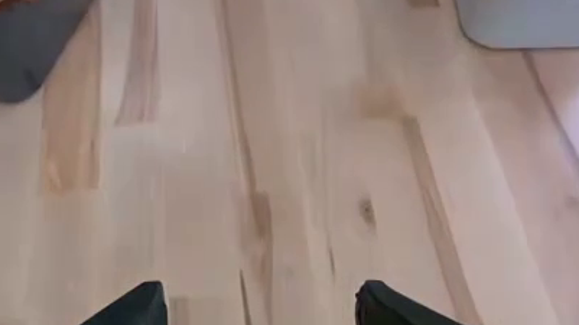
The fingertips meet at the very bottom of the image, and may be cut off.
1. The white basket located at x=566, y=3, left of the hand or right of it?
right
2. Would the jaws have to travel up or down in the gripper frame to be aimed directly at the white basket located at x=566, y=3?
up
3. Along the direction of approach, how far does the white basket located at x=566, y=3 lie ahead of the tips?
23.0 centimeters
